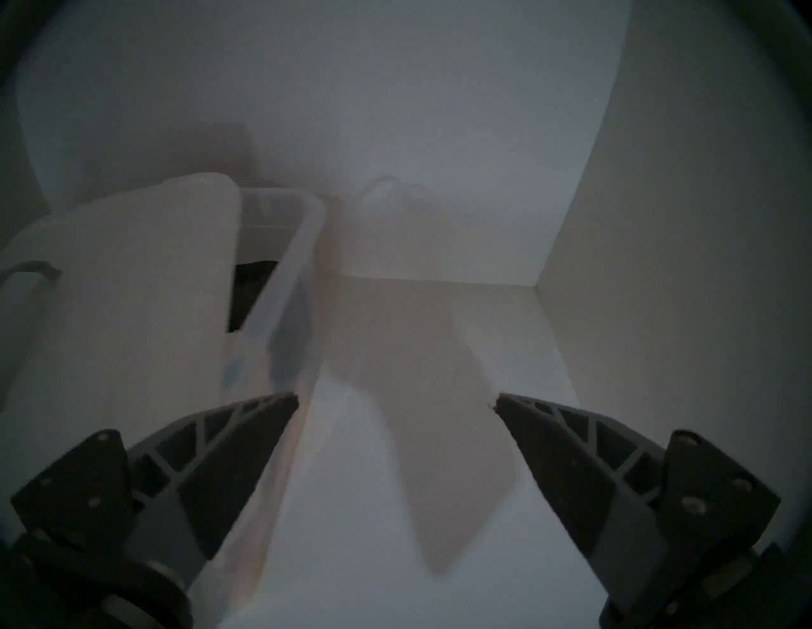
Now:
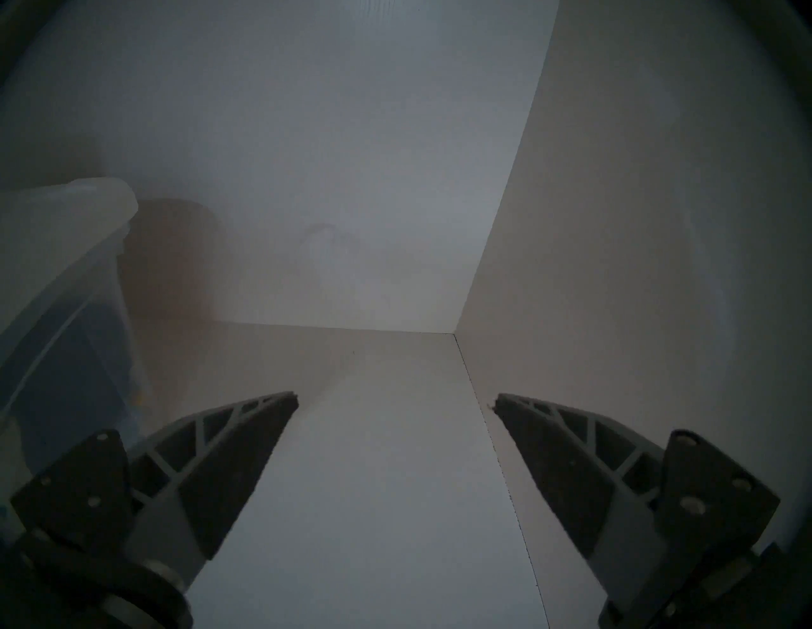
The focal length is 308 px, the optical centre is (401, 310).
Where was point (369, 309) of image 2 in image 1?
[464, 266]
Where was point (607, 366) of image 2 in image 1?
[661, 309]
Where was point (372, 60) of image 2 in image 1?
[482, 66]
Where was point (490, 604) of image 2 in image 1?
hidden
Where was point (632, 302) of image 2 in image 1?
[679, 264]
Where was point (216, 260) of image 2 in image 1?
[347, 229]
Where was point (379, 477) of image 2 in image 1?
[483, 391]
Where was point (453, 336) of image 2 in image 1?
[534, 289]
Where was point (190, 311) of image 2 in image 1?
[321, 269]
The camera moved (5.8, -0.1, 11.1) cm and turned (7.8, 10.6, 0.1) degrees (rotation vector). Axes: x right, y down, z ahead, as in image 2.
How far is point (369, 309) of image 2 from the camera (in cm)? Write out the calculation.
Match in image 1: (464, 266)
Lens distortion: small
With the camera's turn undone = (464, 266) rotated by (-7.8, -10.6, -0.1) degrees = (406, 309)
Shift in x = 406 - 369 = 37 px
Pixels from centre = 406 - 401 = 5 px
Depth = (focal length * move right - pixels from centre * move ahead) / shift = (308 * 5.8 - 5 * 11.1) / 37 = (1786.4 - 55.5) / 37 = 1730.9 / 37 = 46.8 cm
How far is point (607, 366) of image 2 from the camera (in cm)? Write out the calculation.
Match in image 1: (661, 309)
Lens distortion: too large to triangulate
Depth ~ 21.0 cm
